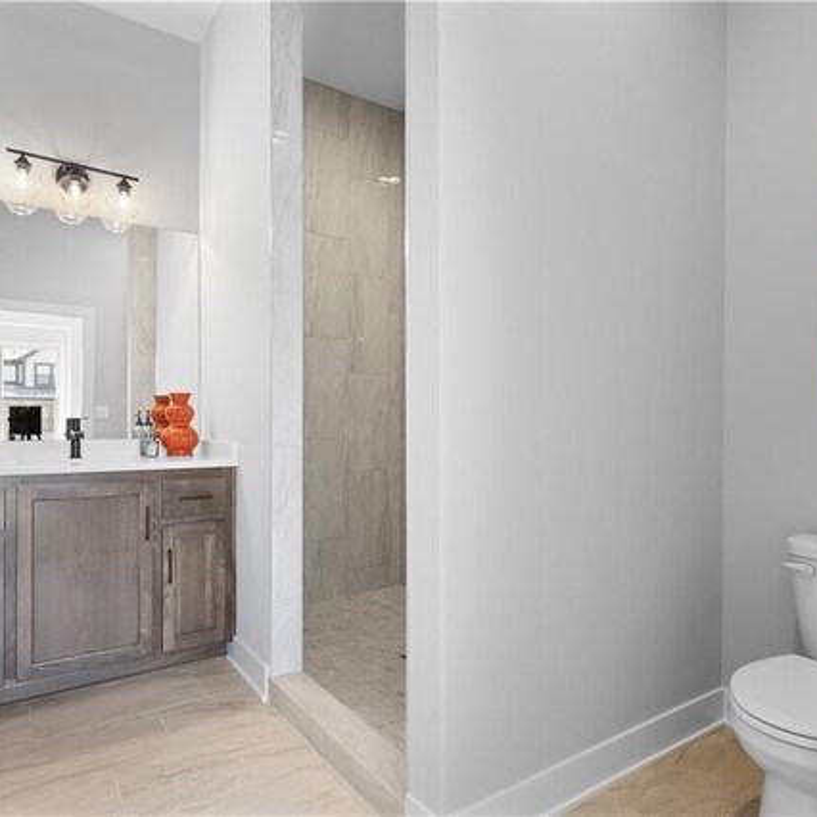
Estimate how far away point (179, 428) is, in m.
2.771
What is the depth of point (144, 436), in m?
2.779
